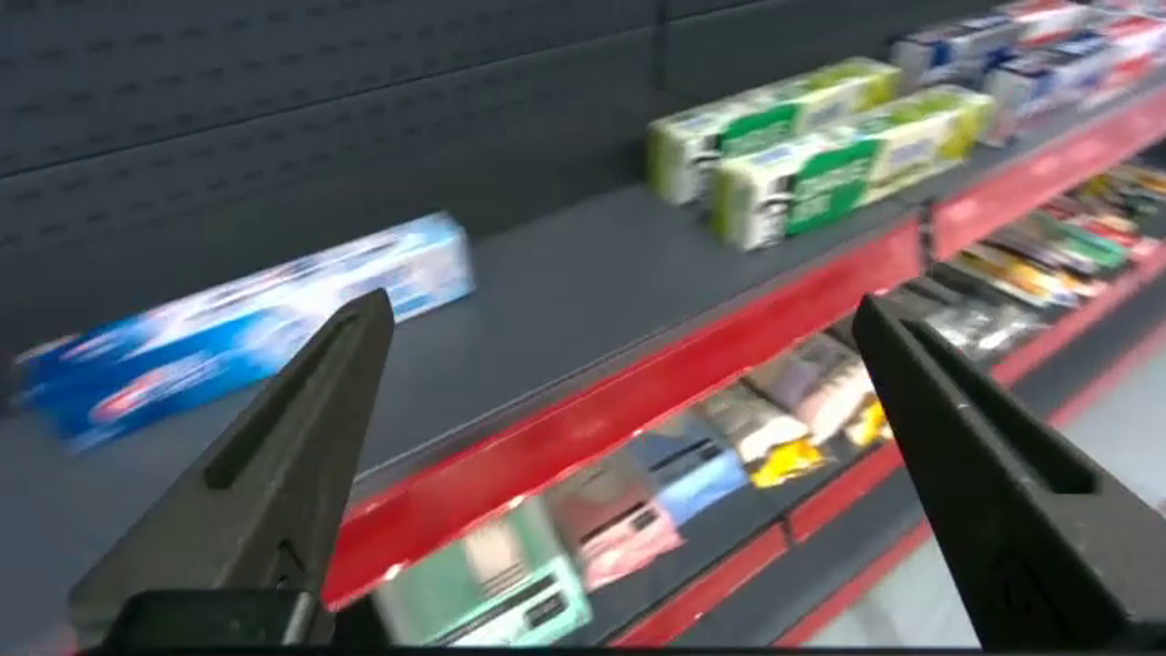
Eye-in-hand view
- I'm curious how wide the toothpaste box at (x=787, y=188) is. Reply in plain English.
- Side to side, the width of the toothpaste box at (x=787, y=188) is about 5.7 centimeters.
